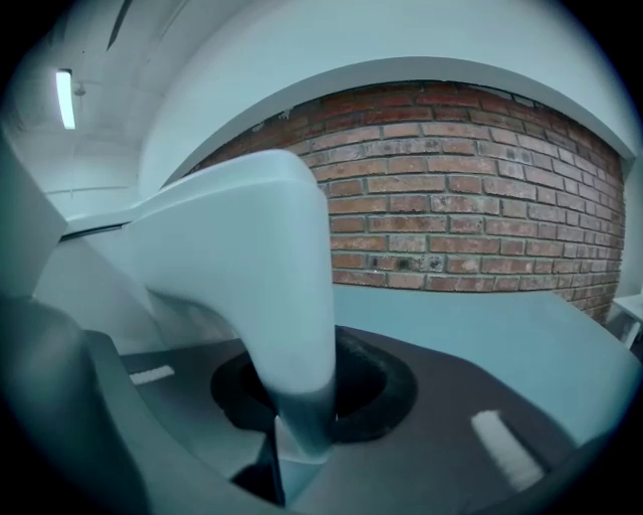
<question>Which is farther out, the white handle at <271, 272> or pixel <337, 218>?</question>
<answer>pixel <337, 218></answer>
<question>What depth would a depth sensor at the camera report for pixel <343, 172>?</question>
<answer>450 millimeters</answer>
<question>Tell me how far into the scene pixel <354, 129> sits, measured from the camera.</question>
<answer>405 millimeters</answer>
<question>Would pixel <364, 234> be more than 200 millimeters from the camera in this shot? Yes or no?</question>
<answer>yes</answer>
